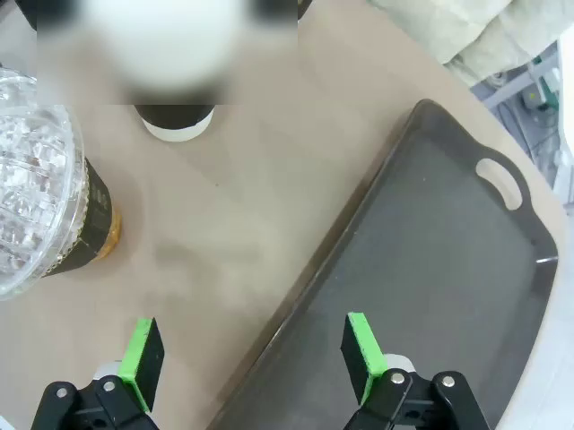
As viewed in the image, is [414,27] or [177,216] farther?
[414,27]

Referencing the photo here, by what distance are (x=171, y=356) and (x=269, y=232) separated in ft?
0.41

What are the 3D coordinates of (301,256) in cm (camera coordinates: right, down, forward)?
(1.1, 2.7, 26.0)

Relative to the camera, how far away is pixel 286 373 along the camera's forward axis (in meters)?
0.24

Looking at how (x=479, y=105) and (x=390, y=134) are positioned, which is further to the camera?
(x=479, y=105)

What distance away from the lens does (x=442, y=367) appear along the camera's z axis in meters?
0.28

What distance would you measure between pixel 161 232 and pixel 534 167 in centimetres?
48.4

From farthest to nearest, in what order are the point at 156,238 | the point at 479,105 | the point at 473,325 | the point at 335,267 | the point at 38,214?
the point at 479,105
the point at 473,325
the point at 335,267
the point at 156,238
the point at 38,214

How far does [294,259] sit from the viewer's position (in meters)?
0.26

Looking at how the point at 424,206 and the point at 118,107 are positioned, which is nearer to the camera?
the point at 118,107

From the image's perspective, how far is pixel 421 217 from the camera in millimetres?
294

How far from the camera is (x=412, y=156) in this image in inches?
11.90

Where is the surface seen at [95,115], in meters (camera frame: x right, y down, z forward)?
(-0.164, -0.092, 0.234)

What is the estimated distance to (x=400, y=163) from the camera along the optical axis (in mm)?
297

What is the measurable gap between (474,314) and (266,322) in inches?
8.74

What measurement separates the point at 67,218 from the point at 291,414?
0.23 meters

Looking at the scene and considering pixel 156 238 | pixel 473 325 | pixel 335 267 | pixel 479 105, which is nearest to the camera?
pixel 156 238

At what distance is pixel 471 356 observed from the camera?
288 millimetres

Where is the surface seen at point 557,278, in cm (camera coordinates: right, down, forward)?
(39.5, 8.1, 35.3)

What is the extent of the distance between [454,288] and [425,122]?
17.1cm

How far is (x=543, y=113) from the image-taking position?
6.186ft

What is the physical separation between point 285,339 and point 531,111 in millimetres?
2608

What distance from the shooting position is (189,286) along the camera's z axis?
0.770 feet
